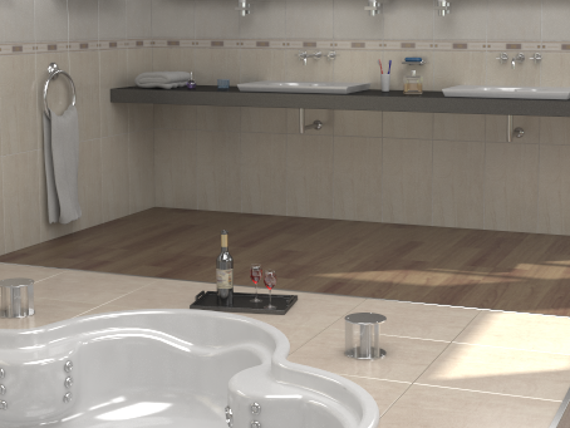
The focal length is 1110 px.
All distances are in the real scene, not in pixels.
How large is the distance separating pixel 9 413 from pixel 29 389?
5.0 inches

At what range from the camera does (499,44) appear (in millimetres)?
6077

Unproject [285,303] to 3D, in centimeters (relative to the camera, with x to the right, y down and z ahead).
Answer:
(0, 37, 469)

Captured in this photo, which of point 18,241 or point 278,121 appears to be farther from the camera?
point 278,121

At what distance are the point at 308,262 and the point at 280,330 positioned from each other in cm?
119

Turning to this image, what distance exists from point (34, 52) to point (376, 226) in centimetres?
213

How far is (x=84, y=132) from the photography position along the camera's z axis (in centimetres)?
632

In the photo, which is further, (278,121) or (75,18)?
(278,121)

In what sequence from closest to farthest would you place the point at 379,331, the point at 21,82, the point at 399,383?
the point at 399,383, the point at 379,331, the point at 21,82

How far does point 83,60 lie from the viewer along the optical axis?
6.25 m

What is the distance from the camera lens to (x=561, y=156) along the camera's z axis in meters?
6.04

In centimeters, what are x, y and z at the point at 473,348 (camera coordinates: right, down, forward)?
(69, 49, 407)

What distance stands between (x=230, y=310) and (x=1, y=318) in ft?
2.99

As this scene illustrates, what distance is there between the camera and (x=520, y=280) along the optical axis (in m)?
5.09

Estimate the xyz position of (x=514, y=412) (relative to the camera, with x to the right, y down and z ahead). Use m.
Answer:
(0.70, 0.60, 3.42)

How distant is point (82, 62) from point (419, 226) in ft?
6.98

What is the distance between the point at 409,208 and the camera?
6439 mm

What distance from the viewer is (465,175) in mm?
6277

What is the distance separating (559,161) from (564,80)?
0.44 m

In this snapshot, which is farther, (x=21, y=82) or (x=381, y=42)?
(x=381, y=42)

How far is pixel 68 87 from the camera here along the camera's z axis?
6136 millimetres

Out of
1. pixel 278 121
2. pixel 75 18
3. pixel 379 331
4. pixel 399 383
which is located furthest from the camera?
pixel 278 121

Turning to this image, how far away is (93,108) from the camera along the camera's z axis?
6.38 m
